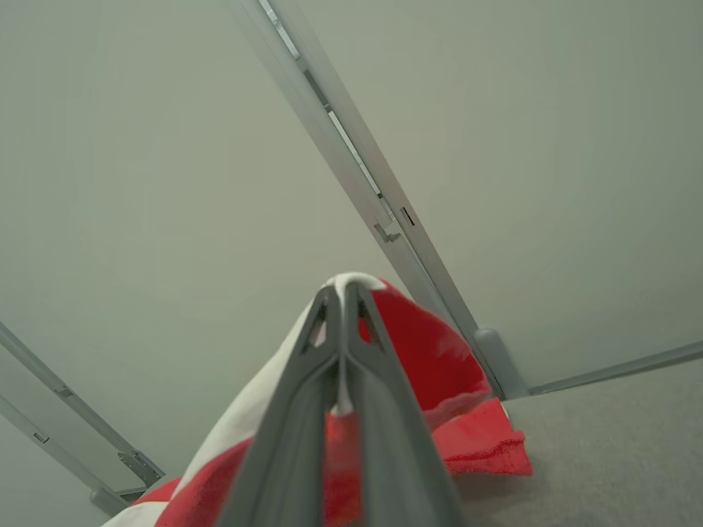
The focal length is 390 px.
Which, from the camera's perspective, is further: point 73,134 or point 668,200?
point 73,134

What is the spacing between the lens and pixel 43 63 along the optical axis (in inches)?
20.83

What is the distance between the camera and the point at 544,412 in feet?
1.086

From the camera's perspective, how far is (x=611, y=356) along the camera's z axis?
632 mm

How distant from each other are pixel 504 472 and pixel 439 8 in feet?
1.531

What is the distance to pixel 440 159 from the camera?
1.718 feet

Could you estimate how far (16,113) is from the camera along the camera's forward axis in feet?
1.886

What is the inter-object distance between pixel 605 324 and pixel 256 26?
649 mm

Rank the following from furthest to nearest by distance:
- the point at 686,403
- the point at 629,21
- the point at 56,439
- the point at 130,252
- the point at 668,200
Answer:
the point at 56,439 > the point at 130,252 > the point at 668,200 > the point at 629,21 > the point at 686,403

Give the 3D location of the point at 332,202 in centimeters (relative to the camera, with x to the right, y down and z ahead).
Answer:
(-2.7, -9.1, 57.1)

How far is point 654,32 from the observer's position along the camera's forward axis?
41.5 cm

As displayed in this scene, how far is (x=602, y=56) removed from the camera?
43.6cm

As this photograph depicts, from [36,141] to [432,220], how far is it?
651 millimetres

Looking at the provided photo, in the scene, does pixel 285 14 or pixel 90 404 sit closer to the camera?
pixel 285 14

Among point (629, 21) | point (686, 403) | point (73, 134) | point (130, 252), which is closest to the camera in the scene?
point (686, 403)

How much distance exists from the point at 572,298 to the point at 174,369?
781 millimetres

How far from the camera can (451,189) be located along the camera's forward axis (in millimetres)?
542

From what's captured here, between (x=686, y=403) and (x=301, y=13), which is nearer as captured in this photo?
(x=686, y=403)

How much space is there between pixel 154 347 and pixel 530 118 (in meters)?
0.806

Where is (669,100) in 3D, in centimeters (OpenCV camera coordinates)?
(36.0, -18.5, 44.5)

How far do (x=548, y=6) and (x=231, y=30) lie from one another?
0.366 m

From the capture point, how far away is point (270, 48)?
18.86 inches

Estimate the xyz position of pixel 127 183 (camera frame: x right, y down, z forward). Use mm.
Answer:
(-365, -132, 611)
